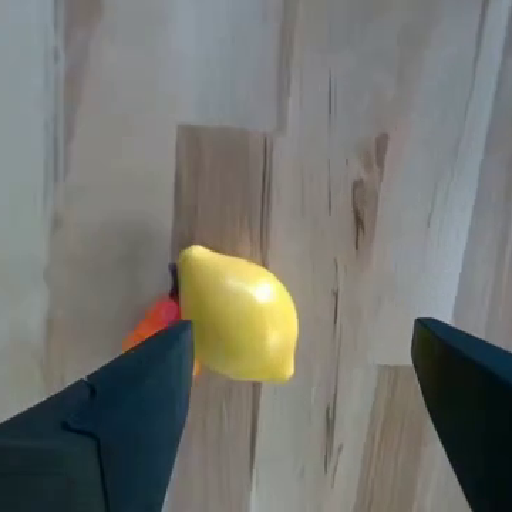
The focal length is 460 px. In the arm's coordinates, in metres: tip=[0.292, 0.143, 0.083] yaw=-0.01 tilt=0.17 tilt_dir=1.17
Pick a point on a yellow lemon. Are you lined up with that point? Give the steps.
Yellow lemon: pixel (236, 316)
Spot straight below the gripper: (280, 256)
Offset right in the image ≈ -0.019 m
Offset up in the image ≈ -0.015 m
Image right, in the arm's axes = (cos(yaw), sin(yaw)) = (cos(-0.01), sin(-0.01)) = (1.000, -0.010)
Image up, in the arm's axes = (-sin(yaw), cos(yaw)) = (0.010, 1.000)
Move = offset right × image right + offset up × image up = -0.019 × (1.000, -0.010) + (-0.015) × (0.010, 1.000) = (-0.019, -0.015) m
Target = tip + move = (0.292, 0.143) + (-0.019, -0.015) = (0.273, 0.128) m
Length of the move = √((-0.019)² + (-0.015)²) = 0.024 m
Lined up (within 0.02 m)? 0.024 ≥ 0.02, so no
